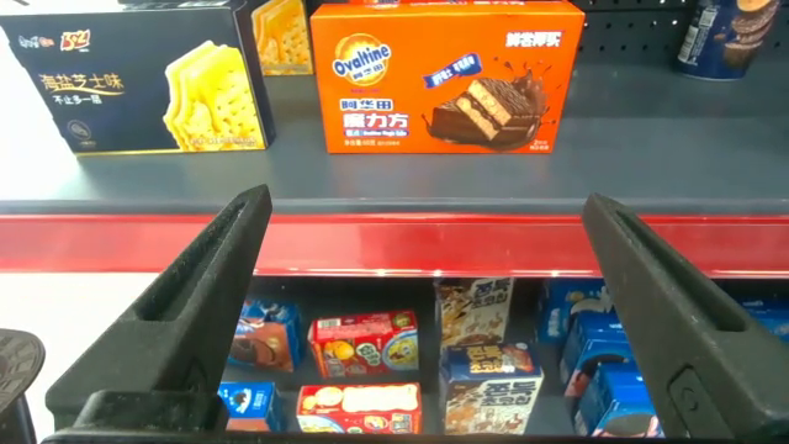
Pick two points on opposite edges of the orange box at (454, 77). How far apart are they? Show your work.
Real size: about 17.1 cm
Opposite edges: (317, 77), (570, 77)
Size in the image = 570 - 317 = 253 px
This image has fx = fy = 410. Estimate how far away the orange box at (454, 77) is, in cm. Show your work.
Depth = focal length * real size / size in the image = 410 * 17.1 / 253 = 27.7 cm
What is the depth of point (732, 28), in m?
0.400
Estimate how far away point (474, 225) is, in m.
0.255
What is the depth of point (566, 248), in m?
0.258
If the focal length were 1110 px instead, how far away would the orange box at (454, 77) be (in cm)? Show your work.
Depth = focal length * real size / size in the image = 1110 * 17.1 / 253 = 75.0 cm
